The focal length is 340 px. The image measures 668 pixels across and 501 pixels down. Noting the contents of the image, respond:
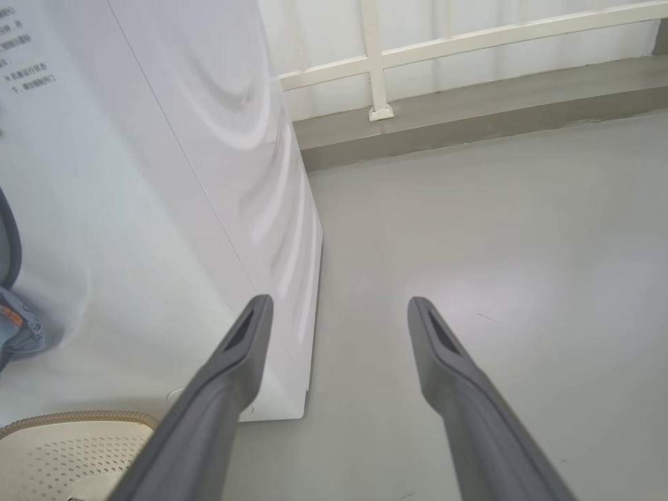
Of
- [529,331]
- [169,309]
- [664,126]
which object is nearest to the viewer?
[169,309]

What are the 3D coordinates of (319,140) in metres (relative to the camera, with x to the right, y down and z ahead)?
(-0.040, -0.307, 0.952)

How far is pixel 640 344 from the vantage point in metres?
0.434

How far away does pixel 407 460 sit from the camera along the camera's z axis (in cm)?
39.9

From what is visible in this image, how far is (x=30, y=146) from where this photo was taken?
21.5 centimetres

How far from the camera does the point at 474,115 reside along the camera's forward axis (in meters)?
0.885

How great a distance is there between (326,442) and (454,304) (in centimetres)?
28.1

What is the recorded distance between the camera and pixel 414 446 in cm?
40.9

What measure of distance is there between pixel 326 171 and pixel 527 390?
729 mm

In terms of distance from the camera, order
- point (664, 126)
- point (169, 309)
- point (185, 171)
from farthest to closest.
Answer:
point (664, 126) > point (169, 309) > point (185, 171)

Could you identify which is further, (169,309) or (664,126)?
(664,126)

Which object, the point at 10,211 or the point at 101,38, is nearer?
the point at 101,38

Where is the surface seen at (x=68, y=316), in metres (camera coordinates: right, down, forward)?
(-0.260, 0.065, 0.326)

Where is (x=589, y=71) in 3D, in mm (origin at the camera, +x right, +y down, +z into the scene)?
(726, -509, 946)

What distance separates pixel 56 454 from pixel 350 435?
14.95 inches

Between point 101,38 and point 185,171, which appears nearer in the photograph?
point 101,38

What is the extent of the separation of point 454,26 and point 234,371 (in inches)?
42.06

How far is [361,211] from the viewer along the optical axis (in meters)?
0.793

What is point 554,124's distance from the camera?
0.883 metres

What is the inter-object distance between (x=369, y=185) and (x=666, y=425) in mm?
682

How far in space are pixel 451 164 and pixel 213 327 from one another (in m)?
0.740

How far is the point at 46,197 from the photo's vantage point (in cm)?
24.3

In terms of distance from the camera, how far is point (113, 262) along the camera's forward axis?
0.857 feet
